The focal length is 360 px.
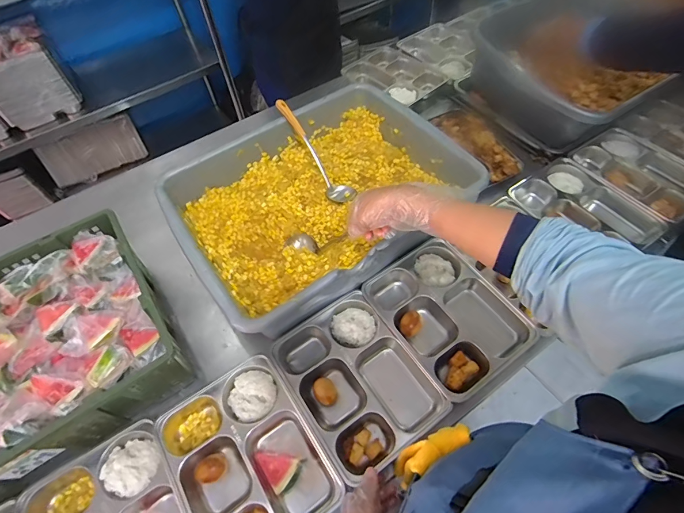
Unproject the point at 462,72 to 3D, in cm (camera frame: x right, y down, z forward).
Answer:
(38.2, -58.3, 115.4)

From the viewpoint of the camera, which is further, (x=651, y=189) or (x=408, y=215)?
(x=651, y=189)

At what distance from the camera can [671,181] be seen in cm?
98.0

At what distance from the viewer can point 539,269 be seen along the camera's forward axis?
1.382 feet

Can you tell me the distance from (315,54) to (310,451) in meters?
1.277

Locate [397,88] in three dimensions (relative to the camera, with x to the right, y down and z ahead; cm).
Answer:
(16.9, -51.1, 111.0)

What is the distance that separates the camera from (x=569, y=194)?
0.877 metres

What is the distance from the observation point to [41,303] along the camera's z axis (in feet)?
2.254

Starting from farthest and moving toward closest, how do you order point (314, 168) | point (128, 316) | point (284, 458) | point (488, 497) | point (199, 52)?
point (199, 52) > point (314, 168) > point (128, 316) > point (284, 458) > point (488, 497)

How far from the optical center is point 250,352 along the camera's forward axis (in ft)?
2.419

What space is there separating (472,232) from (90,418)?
2.097 ft

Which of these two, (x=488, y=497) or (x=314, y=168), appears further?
(x=314, y=168)

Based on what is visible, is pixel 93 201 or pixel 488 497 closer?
pixel 488 497

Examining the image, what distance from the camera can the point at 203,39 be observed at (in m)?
1.942

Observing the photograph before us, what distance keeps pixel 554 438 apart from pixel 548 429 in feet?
0.060

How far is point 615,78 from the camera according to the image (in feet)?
3.290

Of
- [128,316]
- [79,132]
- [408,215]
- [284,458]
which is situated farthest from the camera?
[79,132]

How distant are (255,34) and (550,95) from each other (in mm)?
1020

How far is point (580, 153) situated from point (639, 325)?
90.8 cm

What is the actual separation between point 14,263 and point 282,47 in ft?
3.581

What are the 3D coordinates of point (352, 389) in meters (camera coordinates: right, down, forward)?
(0.020, 0.245, 0.673)

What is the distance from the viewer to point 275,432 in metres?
0.639

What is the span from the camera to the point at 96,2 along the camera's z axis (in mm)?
1962
